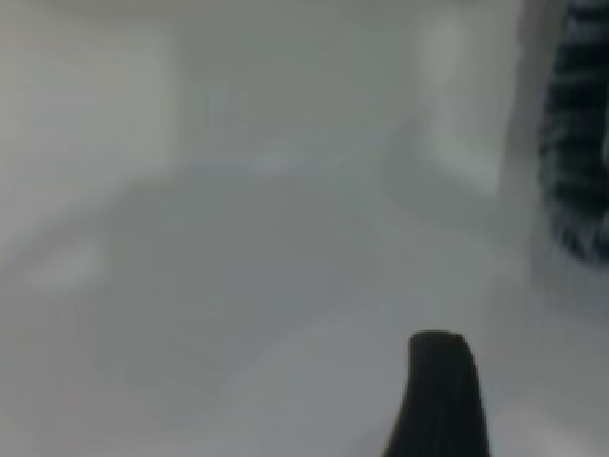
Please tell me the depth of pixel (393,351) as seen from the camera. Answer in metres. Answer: Approx. 0.197m
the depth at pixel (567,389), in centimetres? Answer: Approx. 19.7cm
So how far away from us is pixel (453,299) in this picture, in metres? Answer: Approx. 0.197m
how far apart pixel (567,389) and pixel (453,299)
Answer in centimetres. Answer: Approx. 2.9cm
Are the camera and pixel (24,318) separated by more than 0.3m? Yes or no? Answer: No
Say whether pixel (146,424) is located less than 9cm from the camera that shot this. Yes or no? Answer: No
